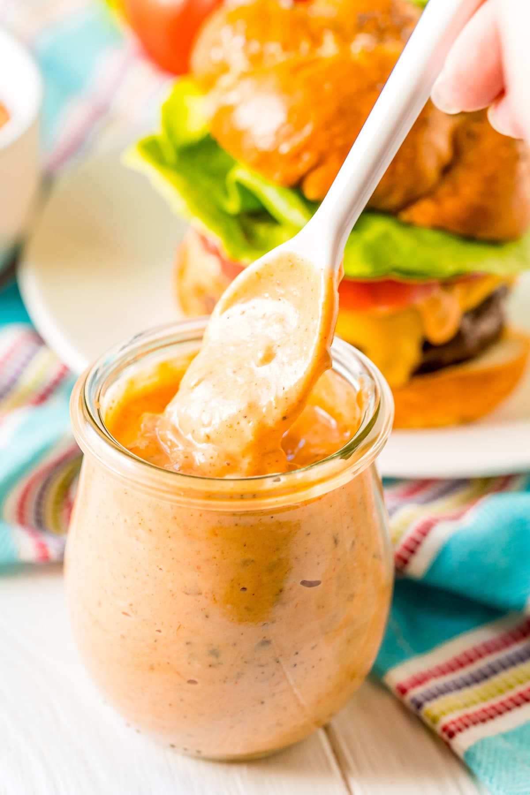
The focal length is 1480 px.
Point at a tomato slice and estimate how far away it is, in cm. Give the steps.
Position in the image: (351, 288)
Endpoints: (203, 245), (432, 293)
Apparent span = √((432 − 203)² + (293 − 245)²) = 234 px
True span ≈ 6.8 cm
Depth = focal length × true span / apparent span = 1480 × 6.8 / 234 = 43.0 cm
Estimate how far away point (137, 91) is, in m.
0.583
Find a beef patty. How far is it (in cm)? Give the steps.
Position in the image: (468, 335)
Endpoints: (415, 374), (507, 293)
Apparent span = √((507 − 415)² + (374 − 293)²) = 123 px
True span ≈ 3.7 cm
Depth = focal length × true span / apparent span = 1480 × 3.7 / 123 = 44.5 cm
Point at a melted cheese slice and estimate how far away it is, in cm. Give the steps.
Position in the image: (413, 325)
Endpoints: (362, 350), (505, 281)
Apparent span = √((505 − 362)² + (350 − 281)²) = 159 px
True span ≈ 4.7 cm
Depth = focal length × true span / apparent span = 1480 × 4.7 / 159 = 43.7 cm
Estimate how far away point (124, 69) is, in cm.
59.0
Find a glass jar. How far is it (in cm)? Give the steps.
Position in the image: (225, 573)
Endpoints: (161, 328), (269, 751)
Apparent span = √((269 − 161)² + (751 − 328)²) = 437 px
True span ≈ 9.1 cm
Depth = focal length × true span / apparent span = 1480 × 9.1 / 437 = 30.8 cm
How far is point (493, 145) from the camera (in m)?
0.431
